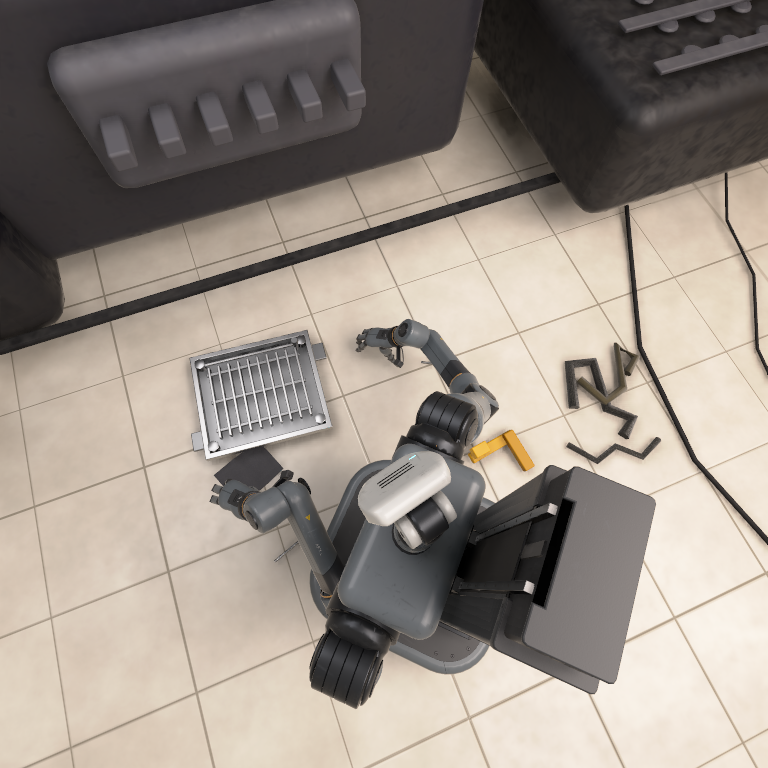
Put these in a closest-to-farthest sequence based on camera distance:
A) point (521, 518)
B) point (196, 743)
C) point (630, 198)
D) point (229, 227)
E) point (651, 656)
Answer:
point (521, 518) → point (196, 743) → point (651, 656) → point (630, 198) → point (229, 227)

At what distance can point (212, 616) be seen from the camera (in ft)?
4.60

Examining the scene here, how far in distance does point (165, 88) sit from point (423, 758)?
1721mm

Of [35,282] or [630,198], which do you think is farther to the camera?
[630,198]

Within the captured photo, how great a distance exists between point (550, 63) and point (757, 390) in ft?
4.14

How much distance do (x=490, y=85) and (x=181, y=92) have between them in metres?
1.51

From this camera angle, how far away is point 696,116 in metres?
1.43

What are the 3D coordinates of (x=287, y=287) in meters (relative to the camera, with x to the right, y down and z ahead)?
(-0.339, -0.339, 1.794)

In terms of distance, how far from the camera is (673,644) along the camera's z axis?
1.41 m

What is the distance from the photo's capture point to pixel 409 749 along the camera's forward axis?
1.30 metres

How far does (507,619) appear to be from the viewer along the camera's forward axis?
541 mm

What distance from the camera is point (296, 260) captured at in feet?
5.40

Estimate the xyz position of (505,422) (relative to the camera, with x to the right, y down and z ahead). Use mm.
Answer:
(389, 123, 1635)

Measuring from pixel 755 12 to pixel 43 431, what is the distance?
8.239 ft

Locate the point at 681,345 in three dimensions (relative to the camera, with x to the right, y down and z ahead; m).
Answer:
(1.023, -0.132, 1.757)

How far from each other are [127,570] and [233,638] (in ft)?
1.18

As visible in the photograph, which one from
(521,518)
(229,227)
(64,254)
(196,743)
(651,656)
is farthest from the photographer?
(229,227)

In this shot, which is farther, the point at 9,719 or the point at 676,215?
the point at 676,215

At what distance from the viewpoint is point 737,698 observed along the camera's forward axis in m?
1.37

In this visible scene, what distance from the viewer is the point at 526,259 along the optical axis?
1868 millimetres

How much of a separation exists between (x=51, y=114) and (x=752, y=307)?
2.21 metres

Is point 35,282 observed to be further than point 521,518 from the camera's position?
Yes

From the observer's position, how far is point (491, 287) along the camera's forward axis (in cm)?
181.9
